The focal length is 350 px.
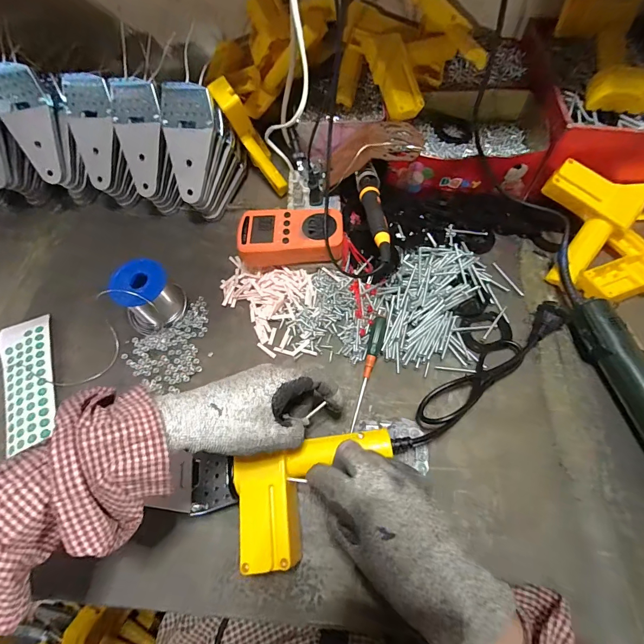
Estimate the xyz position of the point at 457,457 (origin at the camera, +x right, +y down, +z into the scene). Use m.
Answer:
(0.140, 0.140, 0.363)

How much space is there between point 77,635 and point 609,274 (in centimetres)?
106.4

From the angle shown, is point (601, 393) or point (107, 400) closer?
point (107, 400)

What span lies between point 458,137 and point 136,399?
0.558 metres

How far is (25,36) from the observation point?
555 mm

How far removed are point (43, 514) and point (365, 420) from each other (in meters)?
0.275

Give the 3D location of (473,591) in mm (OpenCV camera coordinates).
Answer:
(99, 175, 229)

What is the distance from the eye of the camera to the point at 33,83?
1.486 ft

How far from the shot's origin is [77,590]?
32.0 centimetres

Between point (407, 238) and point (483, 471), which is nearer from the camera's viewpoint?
point (483, 471)

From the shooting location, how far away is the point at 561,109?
432 millimetres

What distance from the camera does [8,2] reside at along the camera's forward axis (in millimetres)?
518

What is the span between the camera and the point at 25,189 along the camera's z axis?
1.750ft

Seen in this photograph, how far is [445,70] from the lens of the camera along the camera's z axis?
1.777 feet

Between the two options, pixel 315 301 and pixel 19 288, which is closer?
pixel 315 301

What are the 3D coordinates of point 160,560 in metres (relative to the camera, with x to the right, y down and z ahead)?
(-0.151, 0.224, 0.330)

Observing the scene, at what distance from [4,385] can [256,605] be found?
0.377 meters

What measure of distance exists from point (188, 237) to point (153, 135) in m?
0.134

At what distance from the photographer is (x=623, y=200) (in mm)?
431

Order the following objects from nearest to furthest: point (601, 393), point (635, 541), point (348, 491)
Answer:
point (348, 491), point (635, 541), point (601, 393)

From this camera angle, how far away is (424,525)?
243mm

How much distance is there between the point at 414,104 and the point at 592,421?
44.4 cm

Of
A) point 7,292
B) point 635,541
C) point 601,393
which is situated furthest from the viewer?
point 7,292
